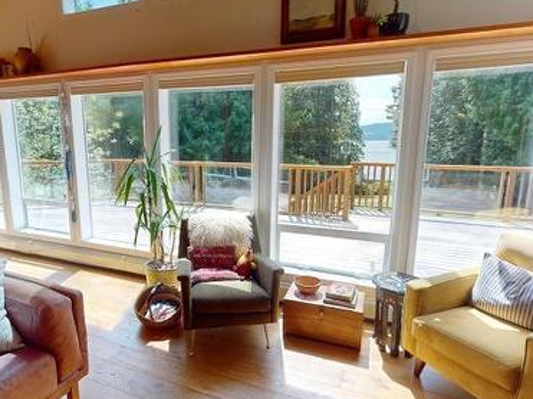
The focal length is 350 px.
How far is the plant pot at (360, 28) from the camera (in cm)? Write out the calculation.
Edges: (360, 15), (360, 39)
Actual size ≈ 14.9 cm
Apparent size = 39 - 15 = 24 px
Distance from the camera = focal length × actual size / apparent size = 350 × 14.9 / 24 = 217.3 cm
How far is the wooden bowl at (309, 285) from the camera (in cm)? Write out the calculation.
Edges: (294, 284), (320, 284)
Actual size ≈ 18.1 cm
Apparent size = 320 - 294 = 26 px
Distance from the camera = focal length × actual size / apparent size = 350 × 18.1 / 26 = 243.7 cm
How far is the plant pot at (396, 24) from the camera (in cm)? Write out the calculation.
Edges: (380, 24), (408, 24)
Actual size ≈ 17.5 cm
Apparent size = 408 - 380 = 28 px
Distance from the camera = focal length × actual size / apparent size = 350 × 17.5 / 28 = 218.8 cm
